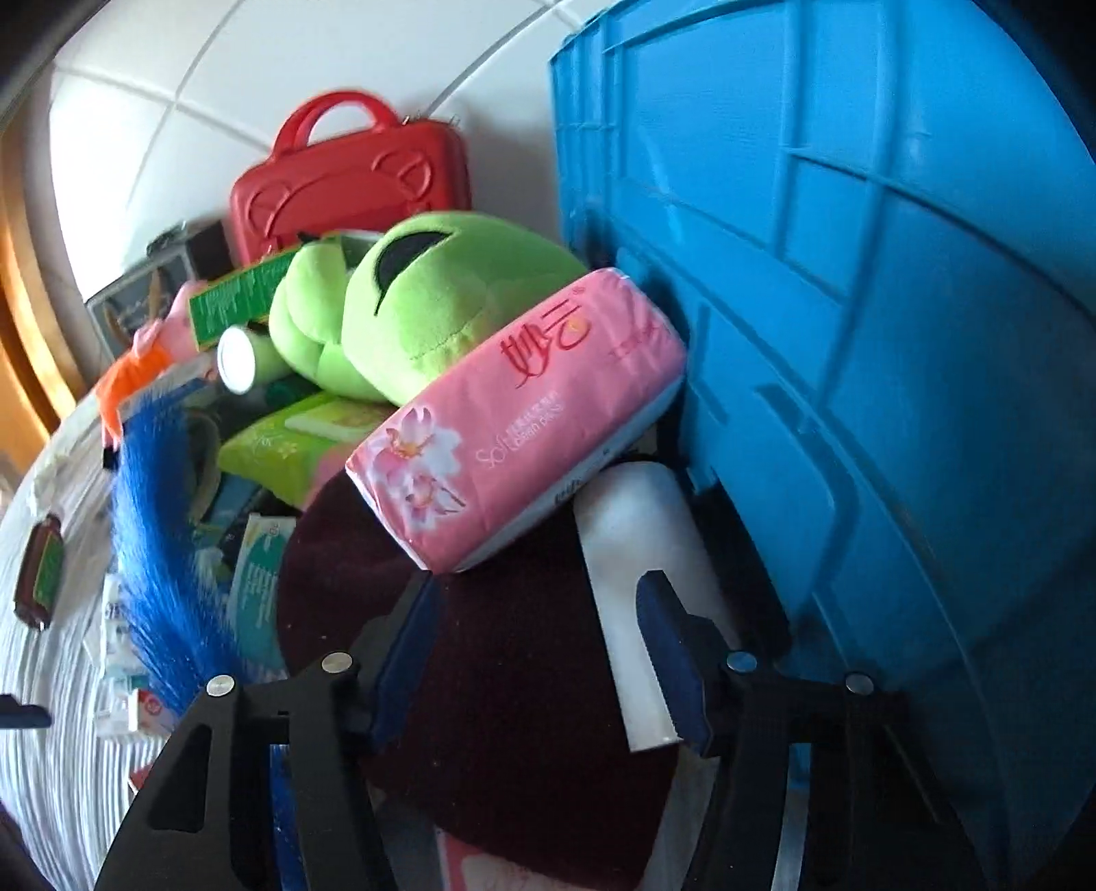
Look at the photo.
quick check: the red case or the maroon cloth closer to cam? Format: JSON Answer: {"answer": "maroon cloth"}
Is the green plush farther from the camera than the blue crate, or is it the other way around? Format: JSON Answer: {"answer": "green plush"}
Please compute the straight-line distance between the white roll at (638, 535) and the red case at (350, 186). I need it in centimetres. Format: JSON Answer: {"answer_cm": 45.7}
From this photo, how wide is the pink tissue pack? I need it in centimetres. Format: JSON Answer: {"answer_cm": 5.9}
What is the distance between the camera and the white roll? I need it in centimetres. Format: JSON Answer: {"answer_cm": 13.9}
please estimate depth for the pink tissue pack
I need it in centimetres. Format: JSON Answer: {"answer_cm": 13.0}
